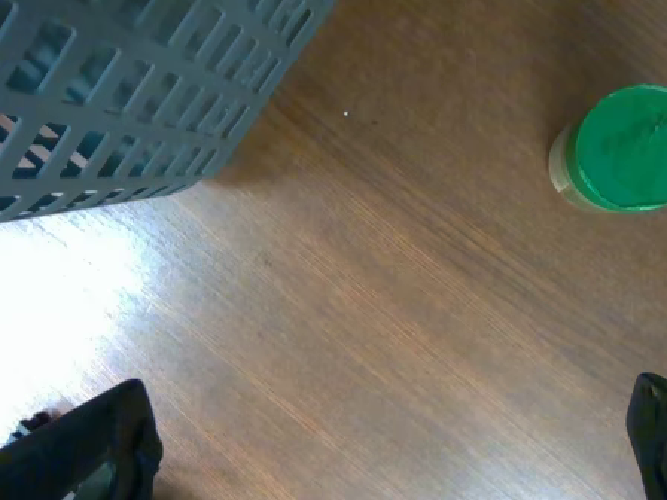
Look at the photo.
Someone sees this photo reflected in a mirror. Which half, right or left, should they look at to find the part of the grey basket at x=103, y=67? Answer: right
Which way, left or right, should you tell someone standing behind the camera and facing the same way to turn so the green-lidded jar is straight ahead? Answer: right
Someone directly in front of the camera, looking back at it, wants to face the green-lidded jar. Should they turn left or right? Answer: left
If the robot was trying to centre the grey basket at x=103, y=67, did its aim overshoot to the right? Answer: yes
